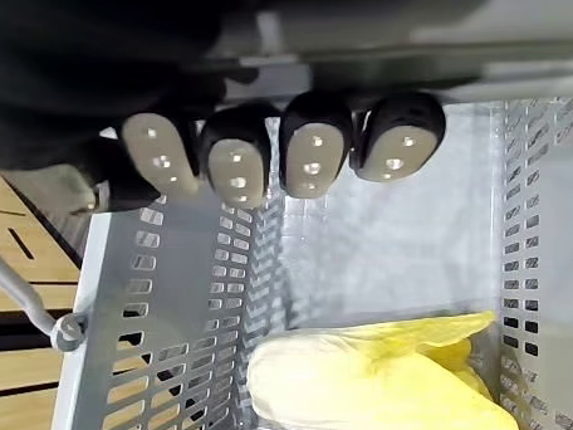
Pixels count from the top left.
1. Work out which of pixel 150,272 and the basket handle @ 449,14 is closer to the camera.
the basket handle @ 449,14
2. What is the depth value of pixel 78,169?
about 8 centimetres
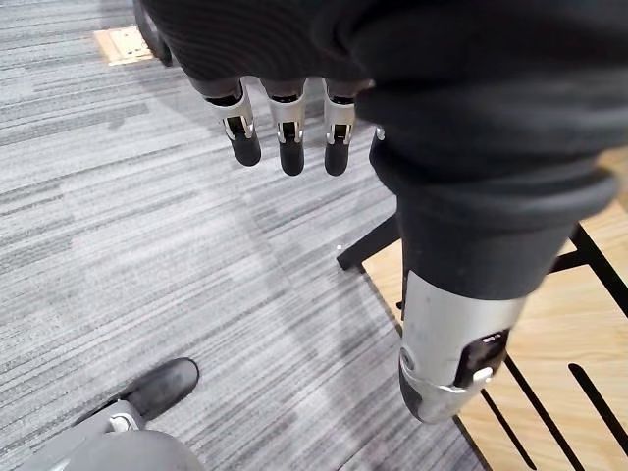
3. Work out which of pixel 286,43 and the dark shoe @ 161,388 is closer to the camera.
pixel 286,43
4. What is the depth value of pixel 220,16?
about 7 centimetres
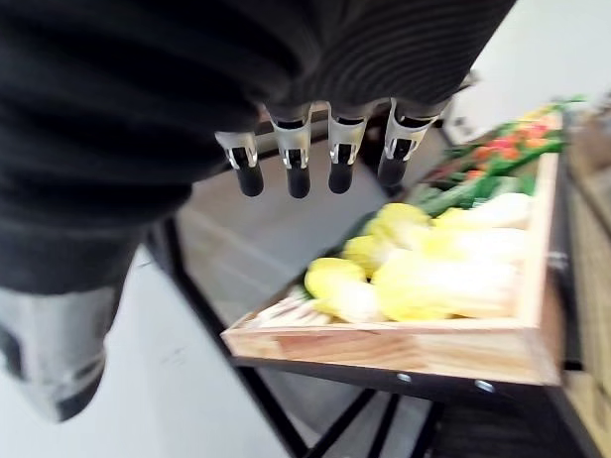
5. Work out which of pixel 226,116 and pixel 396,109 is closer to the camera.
pixel 226,116
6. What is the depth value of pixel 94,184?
about 6 centimetres
